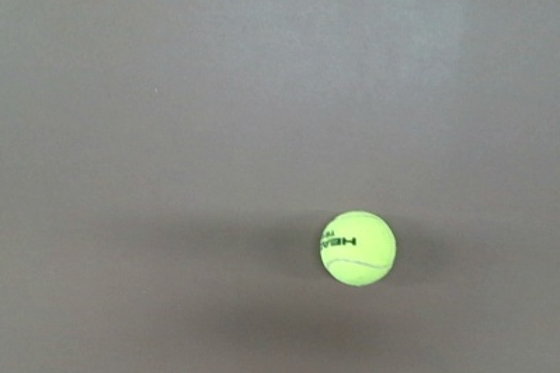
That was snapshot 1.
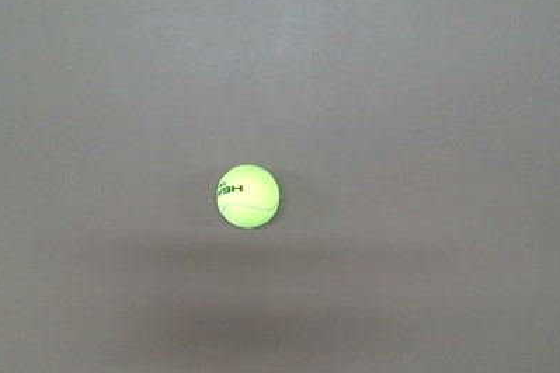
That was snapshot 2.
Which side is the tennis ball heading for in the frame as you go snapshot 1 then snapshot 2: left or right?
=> left
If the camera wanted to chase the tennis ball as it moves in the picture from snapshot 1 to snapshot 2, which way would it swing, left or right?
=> left
